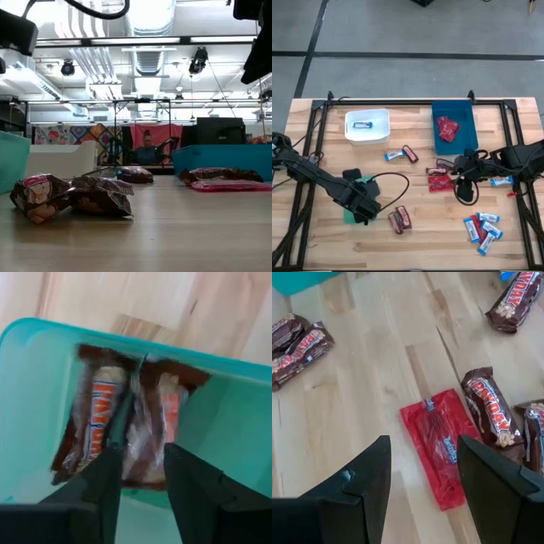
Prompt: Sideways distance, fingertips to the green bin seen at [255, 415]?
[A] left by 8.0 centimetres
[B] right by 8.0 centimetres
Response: B

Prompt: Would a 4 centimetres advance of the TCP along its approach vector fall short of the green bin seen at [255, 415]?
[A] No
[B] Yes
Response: B

